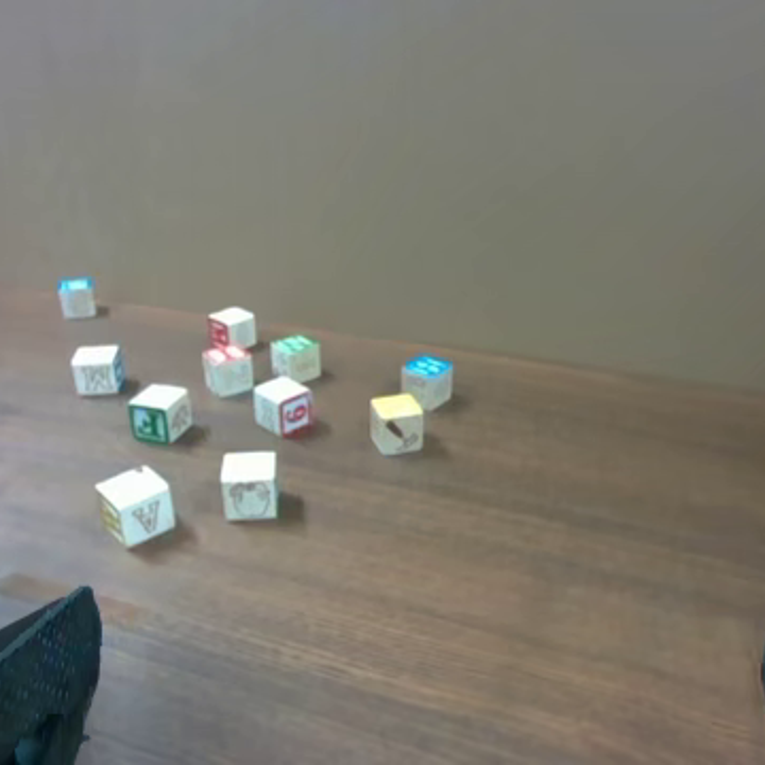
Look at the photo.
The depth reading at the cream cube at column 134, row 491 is 15.0 inches.
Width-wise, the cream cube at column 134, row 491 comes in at 1.6 inches.
